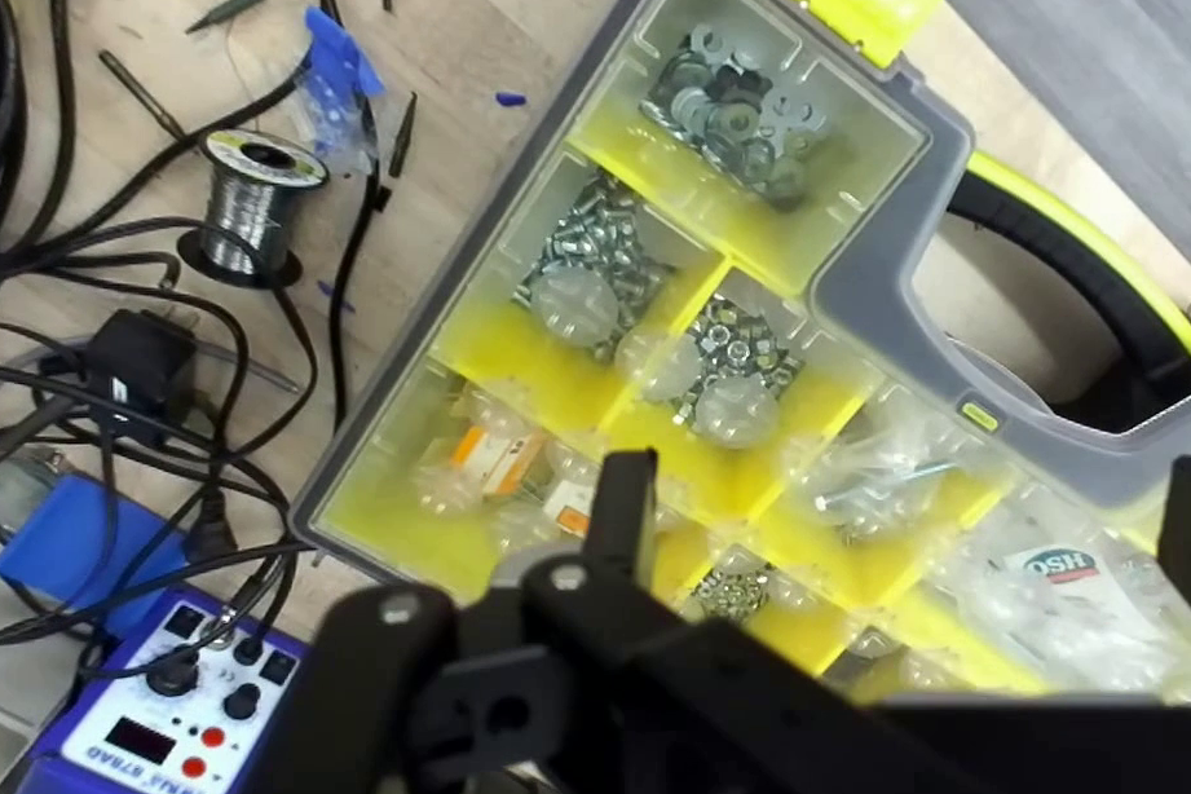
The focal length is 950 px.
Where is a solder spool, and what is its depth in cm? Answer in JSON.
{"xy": [265, 171], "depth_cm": 42.7}
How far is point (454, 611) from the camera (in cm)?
11.2
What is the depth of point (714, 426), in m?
0.49
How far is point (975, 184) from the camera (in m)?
0.38
